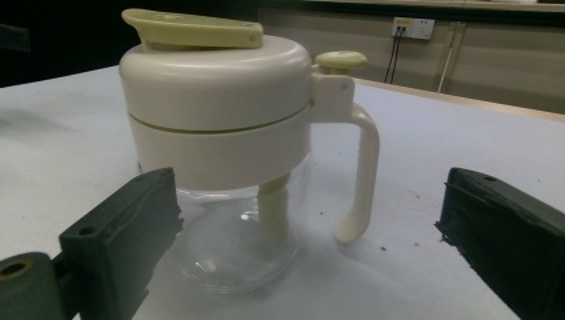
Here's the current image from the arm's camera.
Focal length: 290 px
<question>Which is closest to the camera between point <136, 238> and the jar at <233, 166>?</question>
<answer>point <136, 238></answer>
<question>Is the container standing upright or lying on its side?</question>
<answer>The container is standing upright.</answer>
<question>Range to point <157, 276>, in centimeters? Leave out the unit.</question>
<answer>15.9</answer>
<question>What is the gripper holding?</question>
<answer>The gripper isn't holding anything; its jaws are open.</answer>
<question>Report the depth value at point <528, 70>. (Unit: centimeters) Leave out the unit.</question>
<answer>115.9</answer>
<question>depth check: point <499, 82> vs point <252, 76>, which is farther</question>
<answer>point <499, 82></answer>
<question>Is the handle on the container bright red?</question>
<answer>No, it's cream-white.</answer>
